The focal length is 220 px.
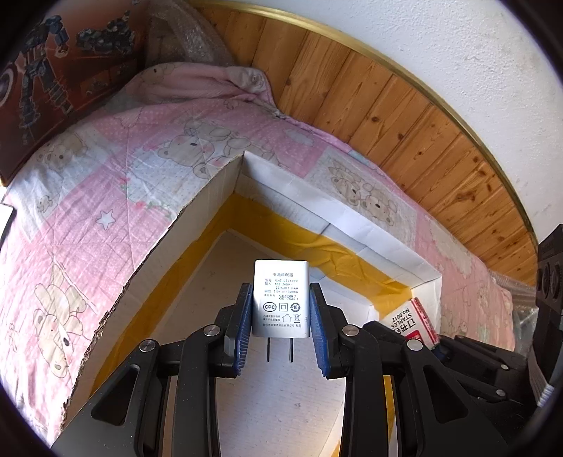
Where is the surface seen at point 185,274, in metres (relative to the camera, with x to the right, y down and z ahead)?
(-0.084, 0.037, 0.181)

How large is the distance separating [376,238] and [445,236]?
43.4 cm

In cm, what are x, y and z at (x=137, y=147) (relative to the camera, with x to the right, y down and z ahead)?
(-22.6, -13.7, 27.5)

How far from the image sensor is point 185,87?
337 millimetres

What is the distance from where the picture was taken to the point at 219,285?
0.724ft

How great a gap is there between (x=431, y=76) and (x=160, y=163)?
1.647 ft

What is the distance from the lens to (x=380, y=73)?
0.293 m

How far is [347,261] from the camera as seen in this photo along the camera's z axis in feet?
0.683

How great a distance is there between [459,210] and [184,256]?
0.598 metres

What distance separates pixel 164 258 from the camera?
4.61 inches

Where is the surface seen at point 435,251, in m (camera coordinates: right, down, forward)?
(0.341, 0.041, 0.385)

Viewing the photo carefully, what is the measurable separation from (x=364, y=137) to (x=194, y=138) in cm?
34.4

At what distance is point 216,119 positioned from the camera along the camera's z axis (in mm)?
362

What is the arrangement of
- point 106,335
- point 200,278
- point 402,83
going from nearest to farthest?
point 106,335 → point 200,278 → point 402,83

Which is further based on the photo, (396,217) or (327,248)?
(396,217)

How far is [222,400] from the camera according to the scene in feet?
0.526

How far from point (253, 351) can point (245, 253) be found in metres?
0.110

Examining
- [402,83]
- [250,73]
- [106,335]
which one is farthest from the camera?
[250,73]

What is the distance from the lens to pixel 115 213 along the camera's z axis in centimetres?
21.6

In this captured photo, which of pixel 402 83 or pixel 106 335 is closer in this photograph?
pixel 106 335

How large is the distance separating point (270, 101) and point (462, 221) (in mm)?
576

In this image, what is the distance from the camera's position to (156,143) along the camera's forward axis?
290mm

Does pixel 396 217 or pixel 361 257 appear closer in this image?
pixel 361 257
